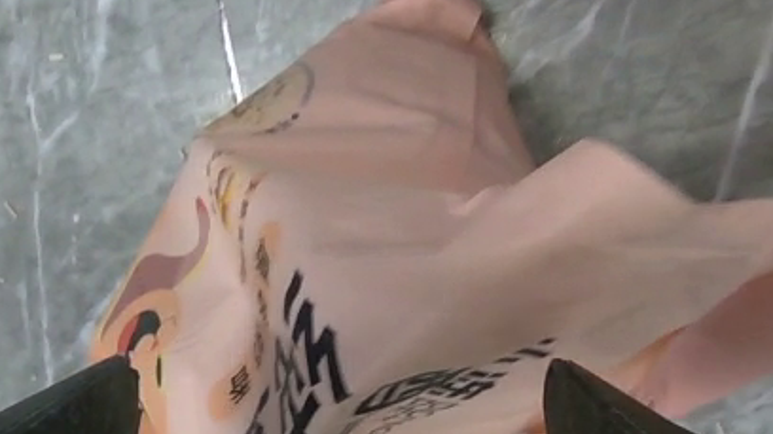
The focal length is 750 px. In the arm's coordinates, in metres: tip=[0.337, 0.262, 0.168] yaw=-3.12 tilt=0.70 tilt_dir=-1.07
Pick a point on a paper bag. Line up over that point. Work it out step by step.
Paper bag: pixel (362, 277)
Going straight down, the gripper lands at: (340, 370)
Offset right in the image ≈ 0.013 m
Offset up in the image ≈ 0.025 m
Image right, in the arm's axes = (cos(yaw), sin(yaw)) = (cos(-3.12), sin(-3.12)) = (-1.000, -0.022)
Image up, in the arm's axes = (-sin(yaw), cos(yaw)) = (0.022, -1.000)
Move = offset right × image right + offset up × image up = 0.013 × (-1.000, -0.022) + 0.025 × (0.022, -1.000) = (-0.012, -0.025) m
Target = tip + move = (0.337, 0.262) + (-0.012, -0.025) = (0.325, 0.237) m
Length of the move = √((-0.012)² + (-0.025)²) = 0.028 m
Lined up to begin with (within 0.02 m)? 0.028 ≥ 0.02, so no
